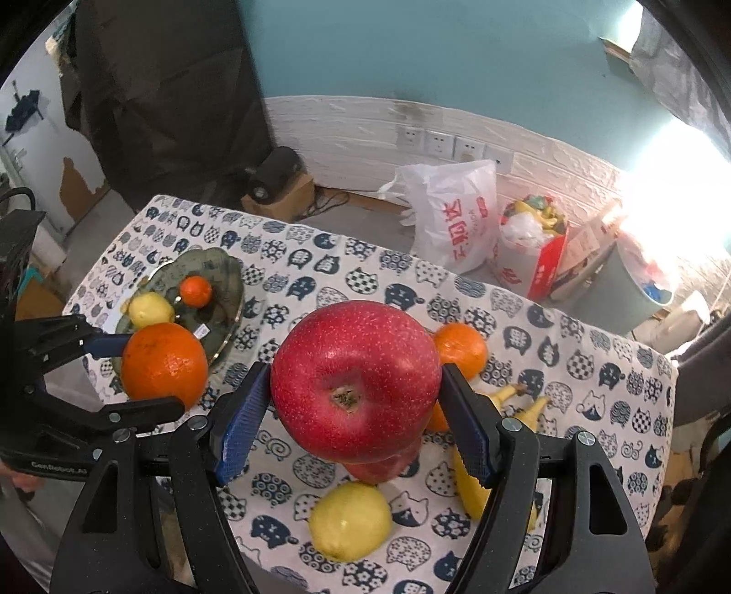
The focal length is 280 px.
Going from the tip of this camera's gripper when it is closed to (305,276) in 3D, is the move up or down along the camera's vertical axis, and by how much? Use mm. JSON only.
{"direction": "up", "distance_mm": 62}

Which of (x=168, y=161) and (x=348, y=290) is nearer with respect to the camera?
(x=348, y=290)

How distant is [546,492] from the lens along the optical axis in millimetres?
196

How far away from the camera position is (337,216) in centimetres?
98.5

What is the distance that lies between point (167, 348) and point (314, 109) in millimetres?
894

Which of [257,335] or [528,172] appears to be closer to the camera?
[257,335]

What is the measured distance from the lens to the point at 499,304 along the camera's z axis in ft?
1.01

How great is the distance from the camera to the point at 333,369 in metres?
0.09

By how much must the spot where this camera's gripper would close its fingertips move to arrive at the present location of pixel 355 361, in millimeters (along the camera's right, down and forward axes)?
(-1, -15, -37)

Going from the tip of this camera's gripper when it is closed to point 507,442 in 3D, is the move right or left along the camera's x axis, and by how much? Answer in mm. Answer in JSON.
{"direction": "right", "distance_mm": 44}

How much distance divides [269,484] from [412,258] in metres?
0.31

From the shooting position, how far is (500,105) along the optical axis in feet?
1.66

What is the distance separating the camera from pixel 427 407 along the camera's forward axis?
0.10m

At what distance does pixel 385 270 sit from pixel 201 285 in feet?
0.84

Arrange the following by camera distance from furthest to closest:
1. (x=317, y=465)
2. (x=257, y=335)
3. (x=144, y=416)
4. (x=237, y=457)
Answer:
(x=257, y=335) → (x=317, y=465) → (x=144, y=416) → (x=237, y=457)

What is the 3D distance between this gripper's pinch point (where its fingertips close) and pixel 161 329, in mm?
131

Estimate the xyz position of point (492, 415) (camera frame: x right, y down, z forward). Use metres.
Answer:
(0.045, 0.038, 0.077)

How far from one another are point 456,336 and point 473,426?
0.20 meters

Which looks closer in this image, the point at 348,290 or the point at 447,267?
the point at 348,290

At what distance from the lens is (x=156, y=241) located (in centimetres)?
48.6

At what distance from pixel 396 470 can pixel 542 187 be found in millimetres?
774

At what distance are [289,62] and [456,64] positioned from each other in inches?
20.17

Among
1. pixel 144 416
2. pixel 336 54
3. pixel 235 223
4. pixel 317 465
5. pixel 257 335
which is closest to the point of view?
pixel 144 416

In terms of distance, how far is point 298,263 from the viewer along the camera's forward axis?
1.249 ft

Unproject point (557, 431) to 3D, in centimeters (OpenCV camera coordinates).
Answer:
(23.5, 15.6, 23.3)

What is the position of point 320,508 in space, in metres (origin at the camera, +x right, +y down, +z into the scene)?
(-0.028, 0.176, 0.184)

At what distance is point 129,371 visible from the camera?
5.14 inches
